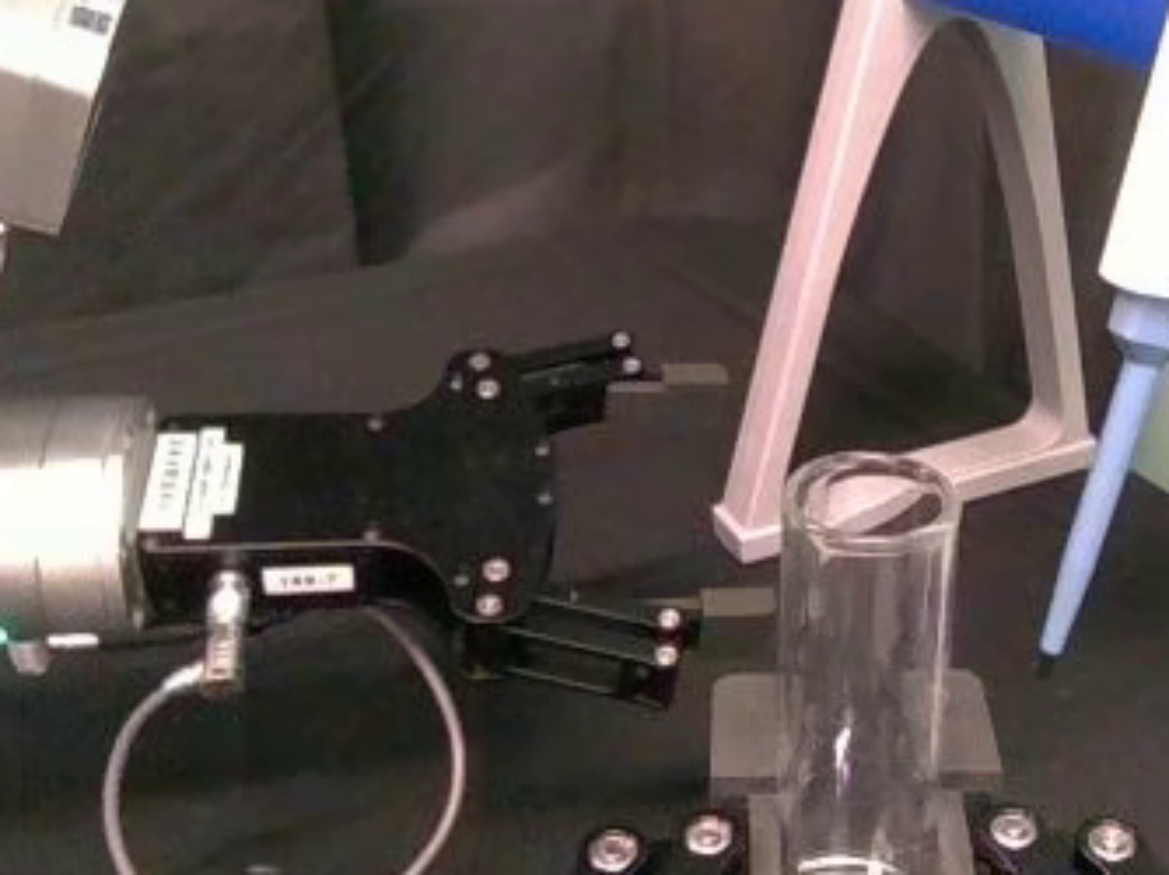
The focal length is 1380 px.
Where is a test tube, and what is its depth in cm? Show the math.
Position in the image: (866, 572)
Endpoints: (783, 725), (941, 729)
Size in the image = √((941 − 783)² + (729 − 725)²) = 158 px
Actual size ≈ 1.6 cm
Depth = focal length × actual size ÷ size in the image = 1380 × 1.6 ÷ 158 = 14.0 cm
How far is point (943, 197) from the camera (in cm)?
91.0
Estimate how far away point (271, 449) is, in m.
0.339
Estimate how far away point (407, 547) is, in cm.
32.3
